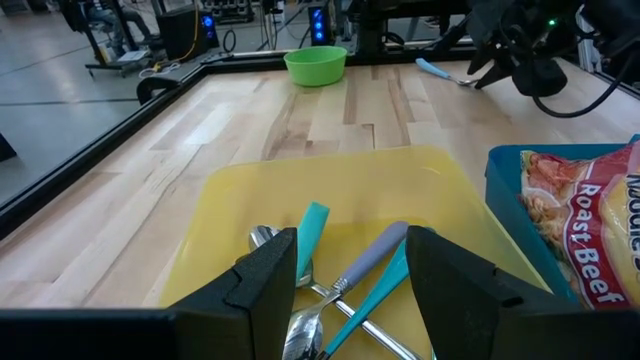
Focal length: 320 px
The range from the camera to the spot at (451,130) is 42 centimetres.
In camera coordinates, the yellow tray seen at (241,201) has a depth of 26 centimetres.
In camera coordinates, the Roast Beef noodle packet seen at (580,211) has a depth of 17 centimetres.
For the spot at (151,230) versus the spot at (222,105), closer to the camera is the spot at (151,230).
The z-distance from the camera to the spot at (523,222) is 20 centimetres.
Of the spot at (110,83) and the spot at (13,160), the camera is closer to the spot at (13,160).
The spot at (19,292) has a depth from the camera of 26 centimetres.
